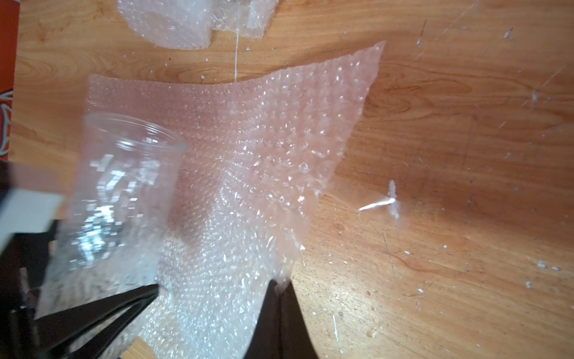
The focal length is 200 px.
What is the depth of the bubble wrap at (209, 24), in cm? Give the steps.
Actual size ≈ 14.0 cm
Opposite edges: (128, 24), (268, 24)
Size in pixels = 268 − 128 = 140 px
Distance from the camera = focal length × actual size / size in pixels = 200 × 14.0 / 140 = 20.0 cm
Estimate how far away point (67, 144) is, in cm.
34.1
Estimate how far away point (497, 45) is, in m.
0.137
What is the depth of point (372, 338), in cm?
16.6
